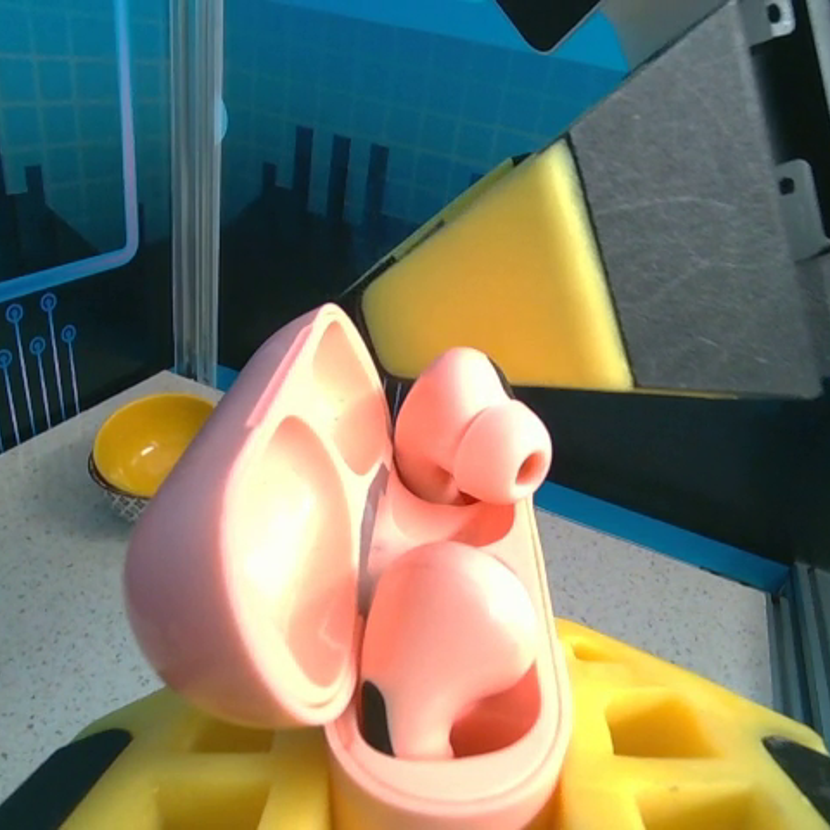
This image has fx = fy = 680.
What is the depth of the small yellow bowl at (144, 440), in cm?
59.1
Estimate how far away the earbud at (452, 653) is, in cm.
5.6
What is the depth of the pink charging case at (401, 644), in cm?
5.4
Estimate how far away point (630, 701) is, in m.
0.07
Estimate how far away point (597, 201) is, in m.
0.09
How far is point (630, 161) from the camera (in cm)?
9.2
